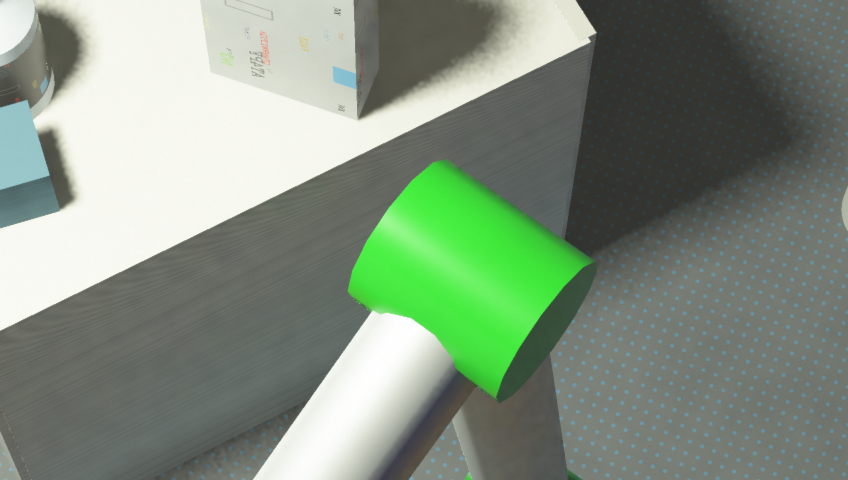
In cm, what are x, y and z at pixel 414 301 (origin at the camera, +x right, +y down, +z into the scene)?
(-0.4, 2.6, 109.8)

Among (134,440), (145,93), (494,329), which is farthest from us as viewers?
(134,440)

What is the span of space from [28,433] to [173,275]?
17.6 cm

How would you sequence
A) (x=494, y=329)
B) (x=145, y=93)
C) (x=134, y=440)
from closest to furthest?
(x=494, y=329) → (x=145, y=93) → (x=134, y=440)

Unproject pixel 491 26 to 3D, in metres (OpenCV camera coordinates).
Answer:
(0.041, -0.131, 1.565)

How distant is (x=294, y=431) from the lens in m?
1.134

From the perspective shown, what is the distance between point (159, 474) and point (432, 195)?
2.572 ft

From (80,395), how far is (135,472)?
7.41 inches

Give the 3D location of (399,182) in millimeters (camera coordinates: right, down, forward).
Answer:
(-15, -36, 1598)

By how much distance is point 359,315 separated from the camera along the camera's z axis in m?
1.766

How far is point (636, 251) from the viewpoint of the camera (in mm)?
1911

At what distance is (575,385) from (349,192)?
14.26 inches

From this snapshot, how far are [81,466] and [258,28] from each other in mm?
411

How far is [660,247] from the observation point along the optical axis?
6.274ft

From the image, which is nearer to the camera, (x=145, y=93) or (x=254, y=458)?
(x=145, y=93)

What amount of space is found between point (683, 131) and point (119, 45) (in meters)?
0.551

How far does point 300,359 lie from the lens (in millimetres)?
1781

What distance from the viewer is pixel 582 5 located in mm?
1993

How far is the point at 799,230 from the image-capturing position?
1.919 m

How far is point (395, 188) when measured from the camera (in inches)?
63.12

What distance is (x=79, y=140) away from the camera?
153.2 cm

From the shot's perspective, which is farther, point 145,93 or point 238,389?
point 238,389

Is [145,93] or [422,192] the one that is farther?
[145,93]
